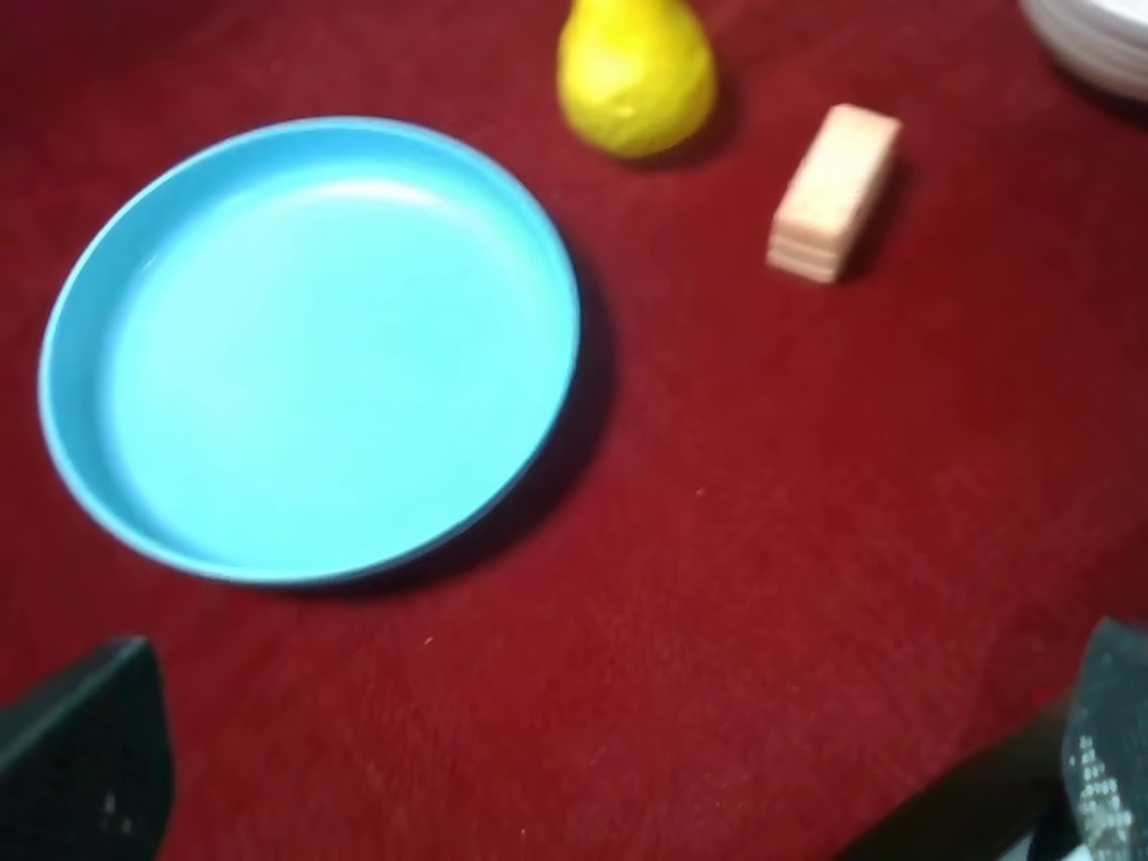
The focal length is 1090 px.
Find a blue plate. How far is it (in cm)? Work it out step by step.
Position in the image: (305, 343)
Endpoints: (42, 351), (578, 351)
Span in pixels = 578 - 42 = 536 px
Actual span ≈ 21.1 cm
Distance from the camera = focal length × actual span / span in pixels = 1090 × 21.1 / 536 = 42.9 cm
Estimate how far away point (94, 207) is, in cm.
50.6
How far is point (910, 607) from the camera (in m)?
0.40
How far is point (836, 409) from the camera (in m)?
0.43
